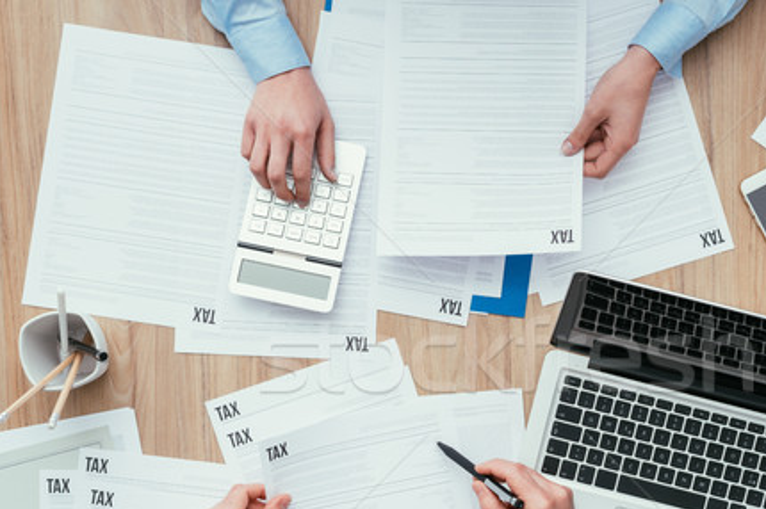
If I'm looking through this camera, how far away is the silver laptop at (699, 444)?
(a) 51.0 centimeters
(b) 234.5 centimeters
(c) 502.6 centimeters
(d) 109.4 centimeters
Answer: d
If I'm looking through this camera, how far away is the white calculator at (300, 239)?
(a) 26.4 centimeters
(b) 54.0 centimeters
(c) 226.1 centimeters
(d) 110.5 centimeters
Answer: d
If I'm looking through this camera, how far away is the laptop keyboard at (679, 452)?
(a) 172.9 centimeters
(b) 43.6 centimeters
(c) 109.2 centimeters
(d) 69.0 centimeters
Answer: c
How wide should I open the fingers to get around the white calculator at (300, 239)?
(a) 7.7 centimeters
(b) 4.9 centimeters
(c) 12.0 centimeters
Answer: c
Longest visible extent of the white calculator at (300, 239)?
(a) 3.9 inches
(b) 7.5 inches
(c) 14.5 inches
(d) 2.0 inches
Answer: b
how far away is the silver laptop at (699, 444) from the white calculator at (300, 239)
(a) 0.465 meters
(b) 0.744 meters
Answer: a
